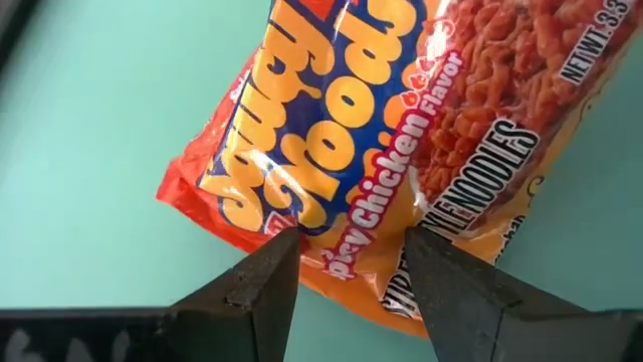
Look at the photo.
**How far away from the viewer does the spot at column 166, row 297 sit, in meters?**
About 0.149 m from the camera.

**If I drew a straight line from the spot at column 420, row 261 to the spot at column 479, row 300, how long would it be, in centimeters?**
approx 2.9 cm

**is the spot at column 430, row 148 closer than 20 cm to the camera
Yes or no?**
yes

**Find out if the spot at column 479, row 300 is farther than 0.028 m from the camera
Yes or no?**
yes

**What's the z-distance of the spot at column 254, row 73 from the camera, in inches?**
Estimated at 3.8 in.

